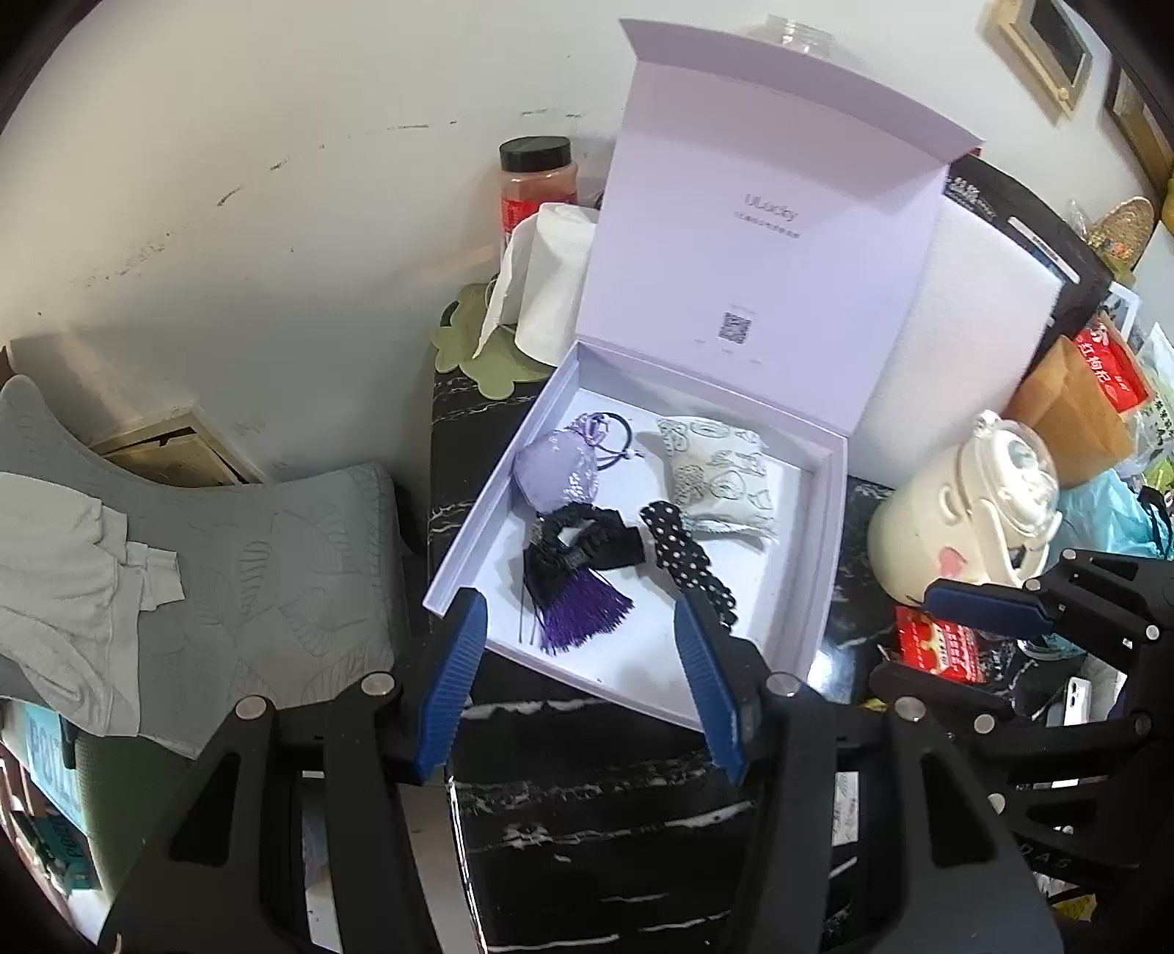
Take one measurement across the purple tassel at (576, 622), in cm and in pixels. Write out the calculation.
Physical size ≈ 6.5 cm
Opposite edges: (550, 654), (609, 584)
Size in pixels = √((609 - 550)² + (654 - 584)²) = 92 px
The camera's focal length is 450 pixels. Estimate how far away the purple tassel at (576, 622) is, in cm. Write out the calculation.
Distance = focal length · physical size / size in pixels = 450 · 6.5 / 92 = 31.8 cm
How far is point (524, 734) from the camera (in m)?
0.27
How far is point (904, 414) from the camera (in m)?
0.30
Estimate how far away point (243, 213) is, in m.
0.37
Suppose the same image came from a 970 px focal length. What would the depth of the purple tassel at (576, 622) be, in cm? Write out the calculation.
Distance = focal length · physical size / size in pixels = 970 · 6.5 / 92 = 68.5 cm
